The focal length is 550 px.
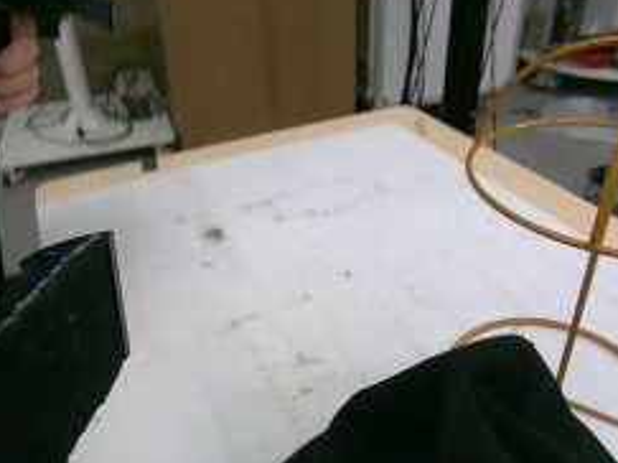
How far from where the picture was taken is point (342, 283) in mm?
509

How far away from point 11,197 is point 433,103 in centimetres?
170.9

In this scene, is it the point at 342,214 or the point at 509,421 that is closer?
the point at 509,421

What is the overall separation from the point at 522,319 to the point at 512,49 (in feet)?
7.75

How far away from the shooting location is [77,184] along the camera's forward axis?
74.3cm

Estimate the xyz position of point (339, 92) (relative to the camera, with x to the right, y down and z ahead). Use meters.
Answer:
(0.128, -0.576, 2.294)

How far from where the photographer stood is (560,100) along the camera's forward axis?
2732 mm

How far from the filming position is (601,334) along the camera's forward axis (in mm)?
437

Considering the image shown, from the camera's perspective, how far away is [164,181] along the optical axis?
0.70 meters

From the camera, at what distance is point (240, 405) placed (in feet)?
1.30

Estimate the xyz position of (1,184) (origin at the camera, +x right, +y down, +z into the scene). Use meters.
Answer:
(-1.165, -0.179, 2.114)

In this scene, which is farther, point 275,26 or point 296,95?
point 296,95

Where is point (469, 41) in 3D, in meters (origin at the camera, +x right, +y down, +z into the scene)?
(0.446, -0.527, 1.520)

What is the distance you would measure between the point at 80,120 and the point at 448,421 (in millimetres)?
2451

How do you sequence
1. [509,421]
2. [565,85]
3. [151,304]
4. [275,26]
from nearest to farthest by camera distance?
1. [509,421]
2. [151,304]
3. [275,26]
4. [565,85]

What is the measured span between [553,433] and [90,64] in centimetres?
283.5

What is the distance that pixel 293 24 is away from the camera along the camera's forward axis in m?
2.10

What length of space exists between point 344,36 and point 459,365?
2152mm

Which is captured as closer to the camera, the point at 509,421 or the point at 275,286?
the point at 509,421

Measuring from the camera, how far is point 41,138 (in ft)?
7.55

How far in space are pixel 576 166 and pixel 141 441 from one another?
2.14 m

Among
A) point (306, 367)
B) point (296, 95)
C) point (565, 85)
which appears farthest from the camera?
point (565, 85)

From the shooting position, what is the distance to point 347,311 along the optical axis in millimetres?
475
